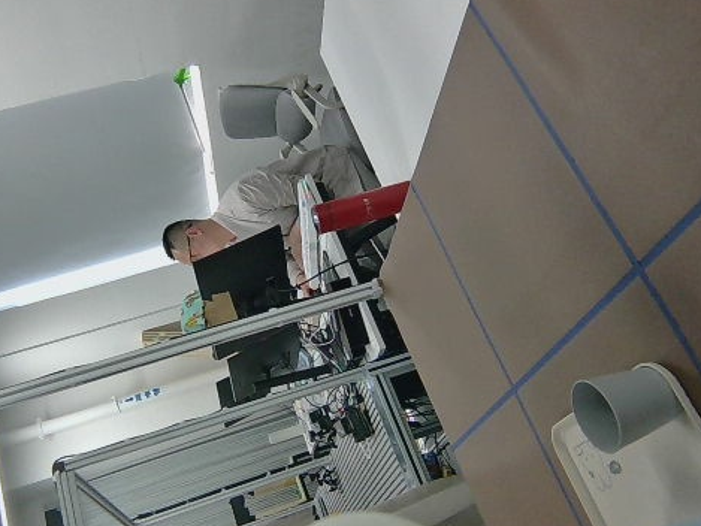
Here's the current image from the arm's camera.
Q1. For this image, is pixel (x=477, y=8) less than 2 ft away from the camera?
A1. No

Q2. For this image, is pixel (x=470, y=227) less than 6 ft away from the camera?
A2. Yes

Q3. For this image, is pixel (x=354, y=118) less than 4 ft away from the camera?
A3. No

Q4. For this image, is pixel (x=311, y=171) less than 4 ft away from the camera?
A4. No

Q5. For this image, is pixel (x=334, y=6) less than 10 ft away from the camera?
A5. Yes

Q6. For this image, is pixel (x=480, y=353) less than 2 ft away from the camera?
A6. No

